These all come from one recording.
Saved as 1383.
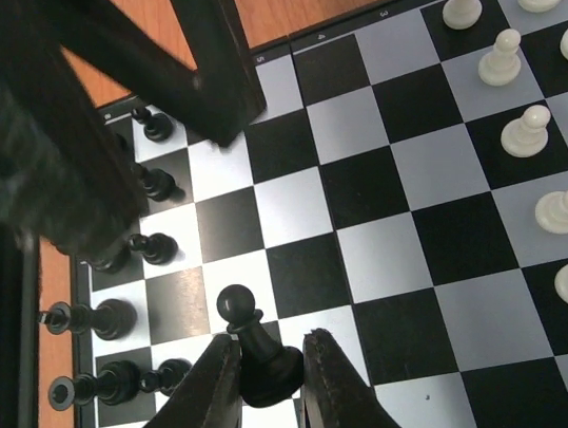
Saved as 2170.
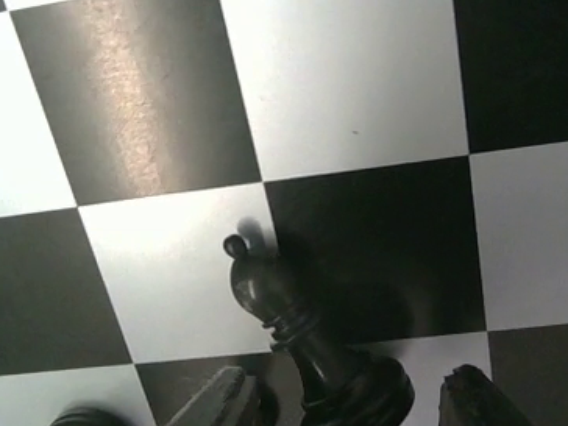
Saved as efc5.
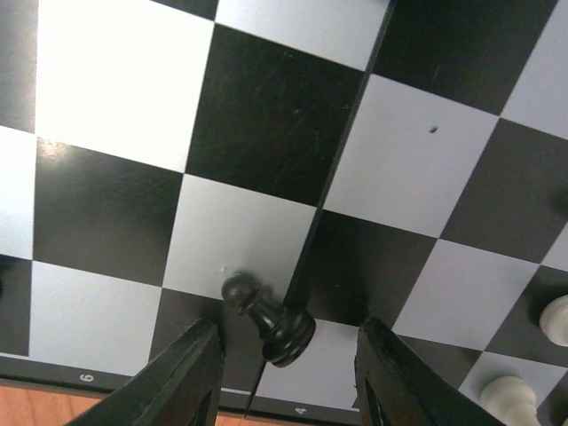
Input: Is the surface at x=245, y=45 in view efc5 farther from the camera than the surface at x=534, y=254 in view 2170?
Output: nope
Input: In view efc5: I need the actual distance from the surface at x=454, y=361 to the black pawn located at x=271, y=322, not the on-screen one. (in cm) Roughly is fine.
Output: about 6 centimeters
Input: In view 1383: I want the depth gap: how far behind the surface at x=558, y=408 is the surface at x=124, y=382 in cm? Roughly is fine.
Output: about 4 centimeters
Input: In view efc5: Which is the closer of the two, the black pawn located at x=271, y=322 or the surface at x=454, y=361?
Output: the black pawn located at x=271, y=322
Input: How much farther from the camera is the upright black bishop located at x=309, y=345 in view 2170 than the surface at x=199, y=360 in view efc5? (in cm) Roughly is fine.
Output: 2 centimeters
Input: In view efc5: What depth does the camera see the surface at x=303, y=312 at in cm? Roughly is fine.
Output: about 9 centimeters
